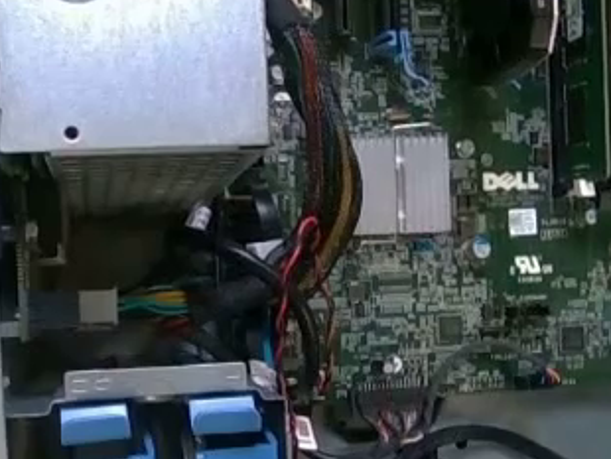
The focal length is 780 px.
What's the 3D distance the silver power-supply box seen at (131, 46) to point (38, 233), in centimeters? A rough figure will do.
6

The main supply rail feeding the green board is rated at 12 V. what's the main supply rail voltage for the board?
12 V

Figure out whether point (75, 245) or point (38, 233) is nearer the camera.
point (38, 233)

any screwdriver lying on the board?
No, none in view.

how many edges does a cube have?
A cube has twelve edges.

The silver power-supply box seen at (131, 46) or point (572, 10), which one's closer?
silver power-supply box seen at (131, 46)

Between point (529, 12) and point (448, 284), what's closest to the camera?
point (529, 12)

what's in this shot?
The inside of a computer, with a silver metal box at the top left, bundled cables down the middle, a green circuit board on the right and blue plastic tabs at the bottom left.

